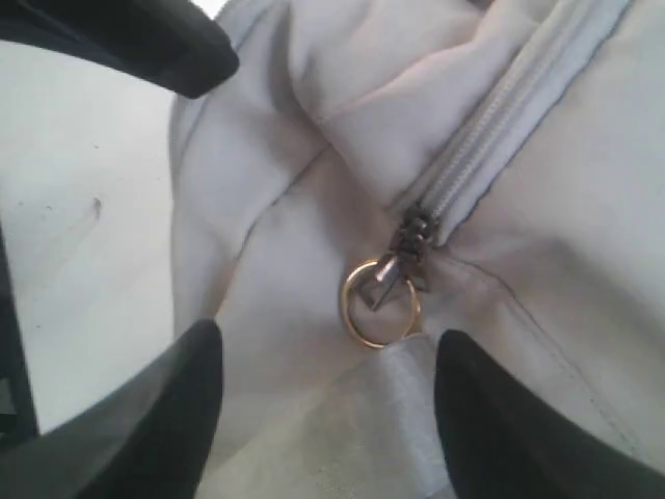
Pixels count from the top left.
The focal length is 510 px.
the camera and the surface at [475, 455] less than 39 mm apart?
No

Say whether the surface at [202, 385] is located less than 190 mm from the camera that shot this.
Yes

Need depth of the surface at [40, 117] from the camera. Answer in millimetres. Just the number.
415

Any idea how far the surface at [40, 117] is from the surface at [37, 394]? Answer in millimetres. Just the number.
224

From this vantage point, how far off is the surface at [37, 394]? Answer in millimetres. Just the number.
307

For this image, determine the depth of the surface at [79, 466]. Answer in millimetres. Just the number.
62

